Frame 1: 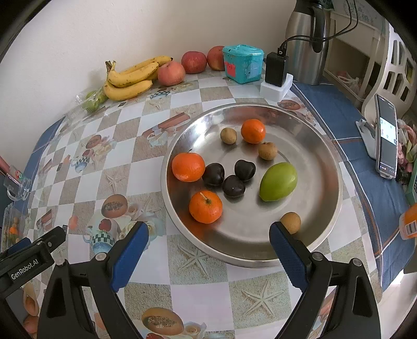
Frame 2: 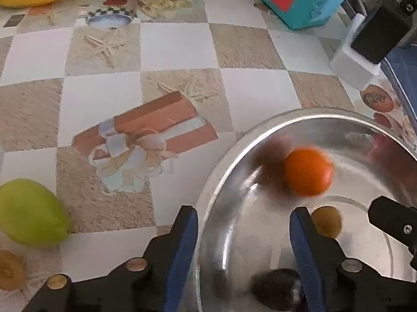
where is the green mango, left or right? left
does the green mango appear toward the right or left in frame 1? right
